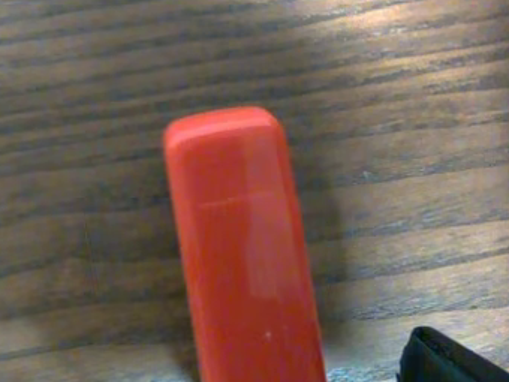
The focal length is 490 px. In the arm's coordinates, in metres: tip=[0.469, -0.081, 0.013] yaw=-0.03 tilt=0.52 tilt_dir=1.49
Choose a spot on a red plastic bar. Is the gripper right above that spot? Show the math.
Red plastic bar: at (246, 271)
Where the gripper would land: (184, 354)
Offset right in the picture ≈ 0.008 m
Offset up in the picture ≈ 0.018 m
Picture right, in the arm's axes = (cos(yaw), sin(yaw)) = (cos(-0.03), sin(-0.03)) = (1.000, -0.030)
Picture up, in the arm's axes = (-sin(yaw), cos(yaw)) = (0.030, 1.000)
Move = offset right × picture right + offset up × picture up = 0.008 × (1.000, -0.030) + 0.018 × (0.030, 1.000) = (0.009, 0.018) m
New position = tip + move = (0.469, -0.081) + (0.009, 0.018) = (0.478, -0.063) m
Length of the move = √(0.009² + 0.018²) = 0.02012 m
Lined up (within 0.02 m)? 0.02012 ≥ 0.02, so no
